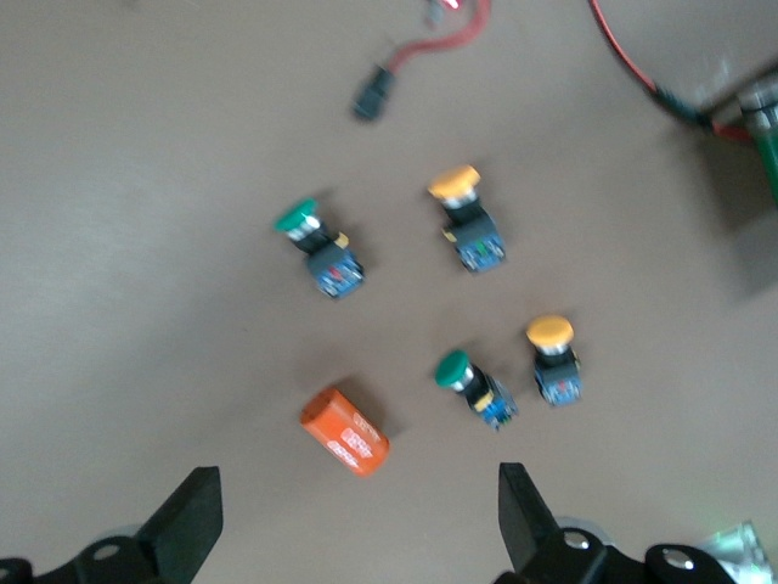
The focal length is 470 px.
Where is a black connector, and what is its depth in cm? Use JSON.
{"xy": [368, 104], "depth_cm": 34.8}
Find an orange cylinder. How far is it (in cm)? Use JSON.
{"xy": [331, 419], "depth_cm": 41.7}
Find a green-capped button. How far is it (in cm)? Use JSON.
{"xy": [452, 368], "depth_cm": 42.7}
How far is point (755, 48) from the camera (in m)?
0.358
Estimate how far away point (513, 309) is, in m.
0.432
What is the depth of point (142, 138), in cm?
35.9
